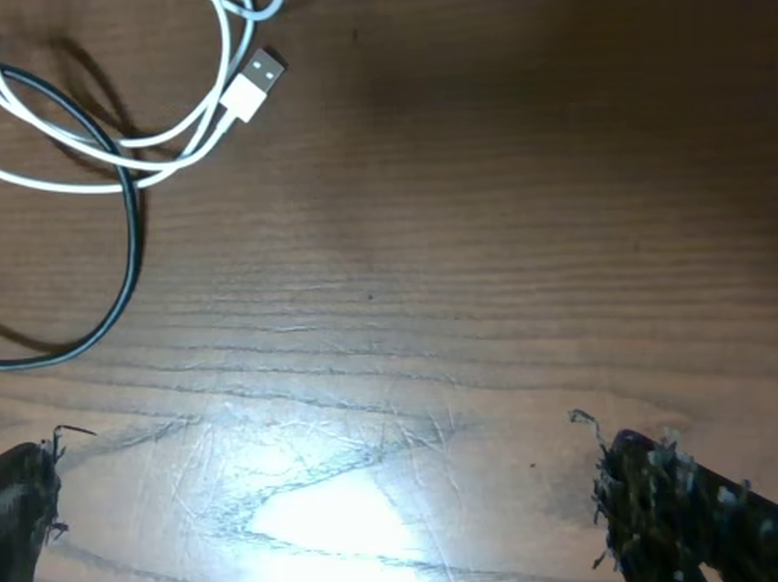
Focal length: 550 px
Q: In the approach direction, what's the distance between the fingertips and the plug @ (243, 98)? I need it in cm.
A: 15.1
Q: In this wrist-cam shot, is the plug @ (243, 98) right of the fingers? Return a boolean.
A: False
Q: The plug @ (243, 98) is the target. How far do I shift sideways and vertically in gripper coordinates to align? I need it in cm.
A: 2.9 left and 5.3 up
